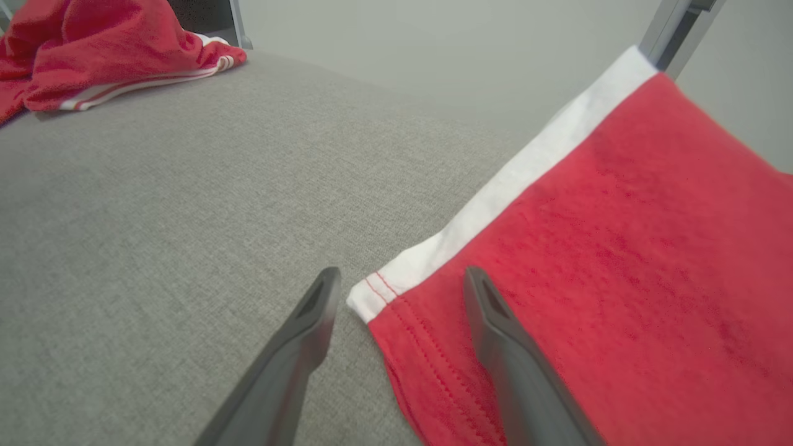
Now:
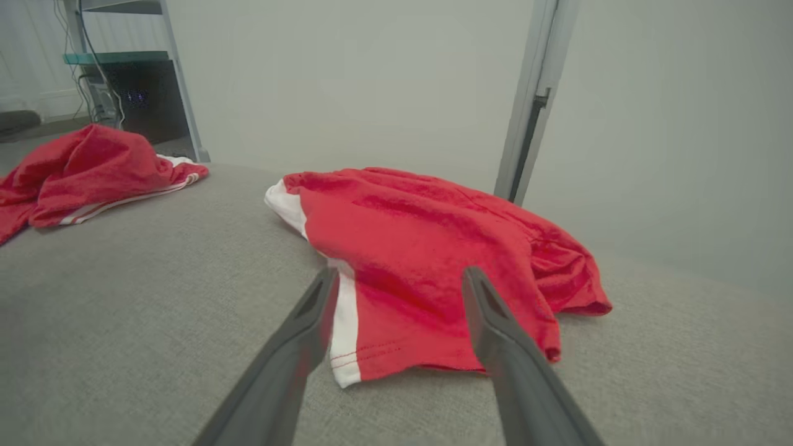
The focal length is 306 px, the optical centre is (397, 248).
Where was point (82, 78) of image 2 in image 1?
out of view
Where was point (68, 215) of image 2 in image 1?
[70, 97]
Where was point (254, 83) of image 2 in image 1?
out of view
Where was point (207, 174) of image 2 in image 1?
[245, 61]
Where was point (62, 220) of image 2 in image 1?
[62, 104]
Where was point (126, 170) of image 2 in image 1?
[139, 41]
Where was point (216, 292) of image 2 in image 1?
[242, 228]
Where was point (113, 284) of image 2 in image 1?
[108, 198]
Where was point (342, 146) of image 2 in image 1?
[408, 44]
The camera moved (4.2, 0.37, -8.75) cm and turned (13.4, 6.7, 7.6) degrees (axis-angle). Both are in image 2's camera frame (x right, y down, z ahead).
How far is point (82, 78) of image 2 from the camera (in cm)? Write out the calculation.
In image 1: out of view, so can't triangulate
Depth by eye ≈ 131.4 cm
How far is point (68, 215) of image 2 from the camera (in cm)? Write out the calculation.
In image 1: (70, 97)
Lens distortion: too large to triangulate
Depth by eye ≈ 31.0 cm
